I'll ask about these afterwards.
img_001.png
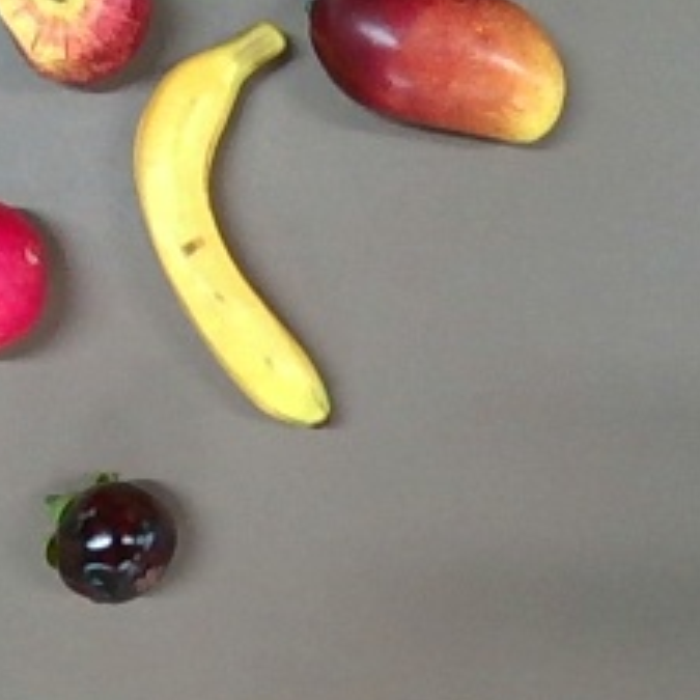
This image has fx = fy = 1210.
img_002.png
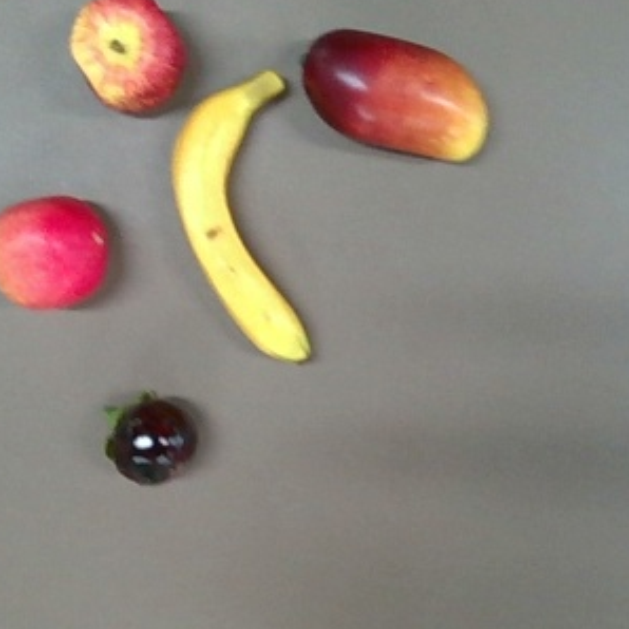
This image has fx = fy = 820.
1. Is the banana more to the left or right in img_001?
Left
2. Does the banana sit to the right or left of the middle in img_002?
Left
